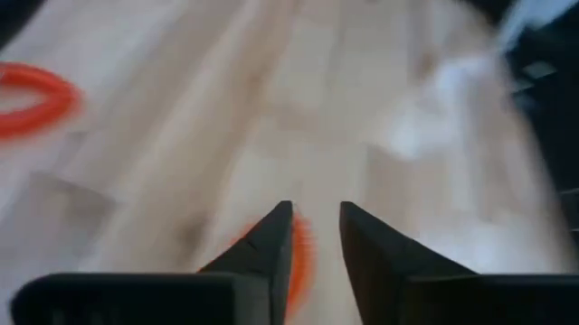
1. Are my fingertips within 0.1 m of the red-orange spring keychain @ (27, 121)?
no
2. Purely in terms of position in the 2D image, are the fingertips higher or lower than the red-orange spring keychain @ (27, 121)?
lower
